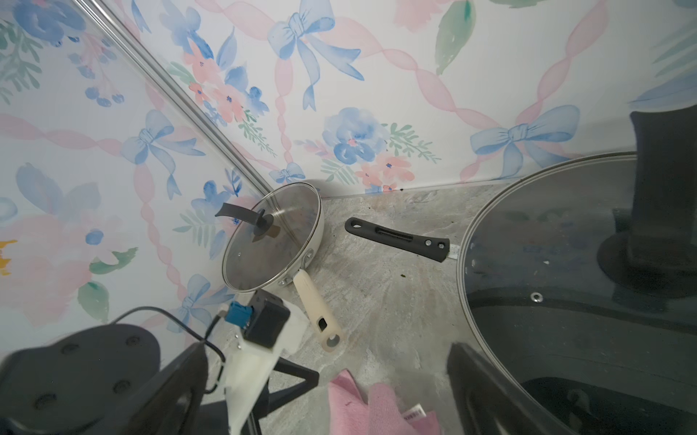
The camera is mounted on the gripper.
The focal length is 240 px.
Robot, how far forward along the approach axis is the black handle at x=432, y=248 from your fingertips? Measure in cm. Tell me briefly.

The black handle at x=432, y=248: 24.4cm.

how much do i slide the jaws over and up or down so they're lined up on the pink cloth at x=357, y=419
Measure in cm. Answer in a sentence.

Shift 3.3cm to the right and 31.7cm down.

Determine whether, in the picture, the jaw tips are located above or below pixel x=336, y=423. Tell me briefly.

In the picture, the jaw tips are above pixel x=336, y=423.

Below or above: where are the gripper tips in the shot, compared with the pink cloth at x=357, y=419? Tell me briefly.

The gripper tips appear above the pink cloth at x=357, y=419 in the shot.

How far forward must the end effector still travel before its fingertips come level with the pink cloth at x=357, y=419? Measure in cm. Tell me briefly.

Something like 13.3cm.

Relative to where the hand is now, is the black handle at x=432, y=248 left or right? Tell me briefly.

Right!

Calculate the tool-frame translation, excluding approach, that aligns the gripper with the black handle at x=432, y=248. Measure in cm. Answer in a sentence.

Shift 14.4cm to the right and 11.2cm down.

